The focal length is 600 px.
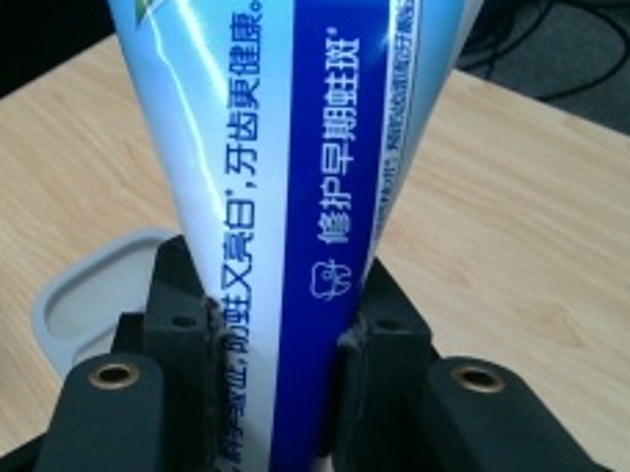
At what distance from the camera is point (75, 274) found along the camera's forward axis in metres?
0.247

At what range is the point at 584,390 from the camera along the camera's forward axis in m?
0.334

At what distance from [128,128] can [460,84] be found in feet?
0.887

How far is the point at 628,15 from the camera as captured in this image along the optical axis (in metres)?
1.715

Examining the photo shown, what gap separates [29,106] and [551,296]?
1.473 feet

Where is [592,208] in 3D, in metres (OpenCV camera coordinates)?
(0.173, -0.017, 0.418)

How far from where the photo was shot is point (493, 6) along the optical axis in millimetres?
1645

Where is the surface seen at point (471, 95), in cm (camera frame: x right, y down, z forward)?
(11.8, -10.9, 49.9)

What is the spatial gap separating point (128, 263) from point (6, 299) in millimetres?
172

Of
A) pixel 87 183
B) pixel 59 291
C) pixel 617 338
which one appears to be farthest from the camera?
pixel 87 183

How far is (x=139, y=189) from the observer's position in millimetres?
441

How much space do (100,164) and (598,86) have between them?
1370 mm

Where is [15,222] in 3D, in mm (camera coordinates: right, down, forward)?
(-225, -11, 424)

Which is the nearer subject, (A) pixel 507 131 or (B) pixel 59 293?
(B) pixel 59 293

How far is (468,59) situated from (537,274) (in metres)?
1.353

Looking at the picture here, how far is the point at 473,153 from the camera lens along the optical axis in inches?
17.93

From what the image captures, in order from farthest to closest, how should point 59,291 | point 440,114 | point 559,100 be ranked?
point 559,100, point 440,114, point 59,291

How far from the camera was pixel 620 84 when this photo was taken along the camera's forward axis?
1534 mm

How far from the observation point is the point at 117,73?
54.4 cm

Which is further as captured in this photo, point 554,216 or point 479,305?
point 554,216

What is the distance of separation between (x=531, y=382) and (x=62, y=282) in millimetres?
246

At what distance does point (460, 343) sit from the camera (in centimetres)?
35.3

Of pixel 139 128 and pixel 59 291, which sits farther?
pixel 139 128
